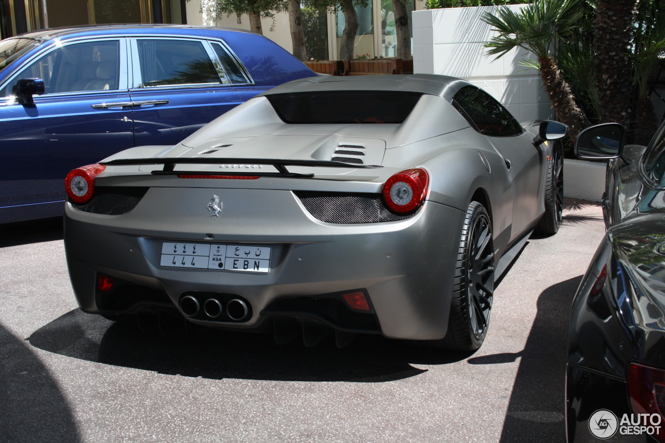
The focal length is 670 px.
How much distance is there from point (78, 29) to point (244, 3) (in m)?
13.6

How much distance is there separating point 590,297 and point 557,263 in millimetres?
3070

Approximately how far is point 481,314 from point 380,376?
0.61 meters

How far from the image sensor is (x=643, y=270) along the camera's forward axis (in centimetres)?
168

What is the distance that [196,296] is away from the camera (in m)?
2.82

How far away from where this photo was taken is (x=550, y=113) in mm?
8586

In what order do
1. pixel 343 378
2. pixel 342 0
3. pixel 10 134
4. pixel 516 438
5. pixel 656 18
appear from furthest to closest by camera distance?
pixel 342 0 > pixel 656 18 > pixel 10 134 > pixel 343 378 > pixel 516 438

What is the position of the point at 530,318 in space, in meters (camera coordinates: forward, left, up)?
(3.64, -1.07, -0.53)

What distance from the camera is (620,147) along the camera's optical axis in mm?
3078

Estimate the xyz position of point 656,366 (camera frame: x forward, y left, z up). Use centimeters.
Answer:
(140, -67, -30)

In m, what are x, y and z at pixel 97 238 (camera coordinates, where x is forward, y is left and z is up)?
(2.99, 1.04, -0.08)

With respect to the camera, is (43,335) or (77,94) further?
(77,94)

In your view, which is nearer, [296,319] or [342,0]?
[296,319]

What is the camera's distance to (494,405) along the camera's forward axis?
268cm

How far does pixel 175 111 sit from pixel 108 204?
2.90 metres

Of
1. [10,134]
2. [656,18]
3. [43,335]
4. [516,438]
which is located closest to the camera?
[516,438]

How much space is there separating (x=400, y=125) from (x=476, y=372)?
4.16ft

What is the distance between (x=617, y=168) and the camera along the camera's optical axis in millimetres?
3453

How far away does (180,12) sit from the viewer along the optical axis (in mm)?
17797

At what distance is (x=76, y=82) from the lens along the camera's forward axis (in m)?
5.52

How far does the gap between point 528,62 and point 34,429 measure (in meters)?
7.25

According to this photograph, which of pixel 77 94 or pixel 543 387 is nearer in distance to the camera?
pixel 543 387

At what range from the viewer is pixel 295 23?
64.1 feet
